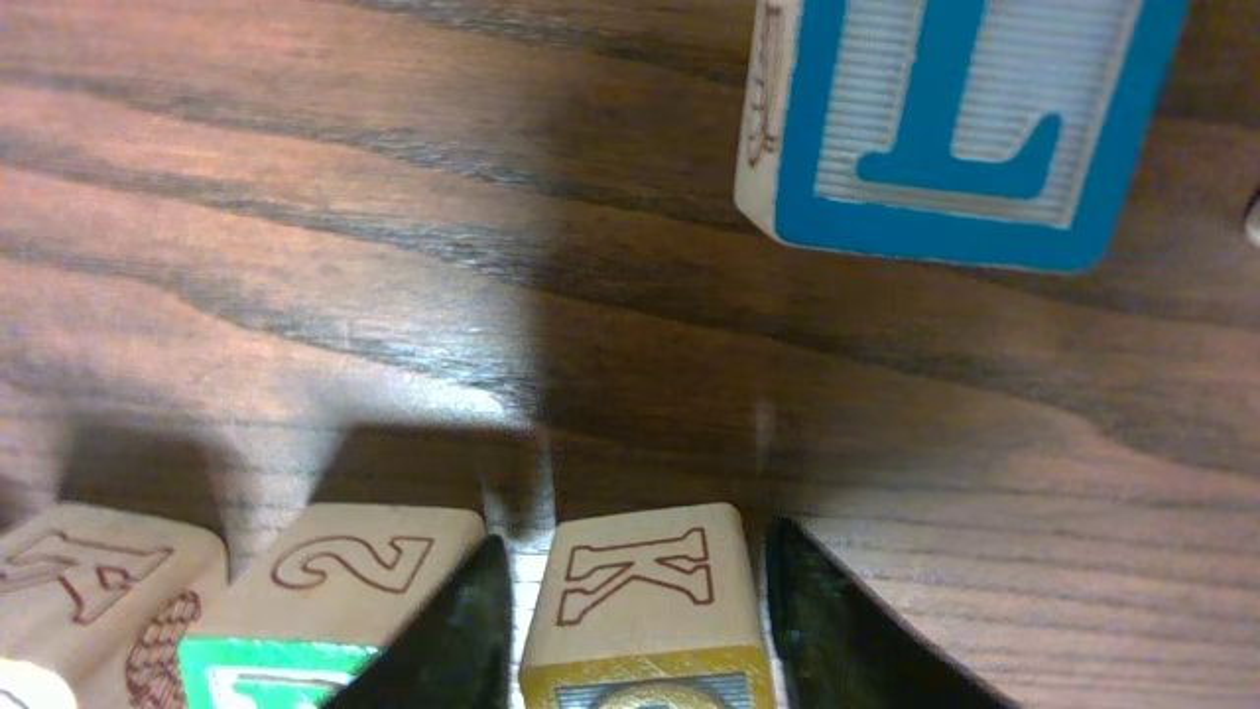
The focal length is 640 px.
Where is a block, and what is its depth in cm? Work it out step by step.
Location: (644, 631)
Edges: (536, 606), (756, 606)
Apparent span = 756 - 536 = 220 px
Actual span ≈ 2.8 cm
Distance from the camera = focal length × actual span / apparent span = 640 × 2.8 / 220 = 8.1 cm
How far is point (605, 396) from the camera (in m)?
0.095
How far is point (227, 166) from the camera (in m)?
0.088
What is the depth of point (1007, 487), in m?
0.097
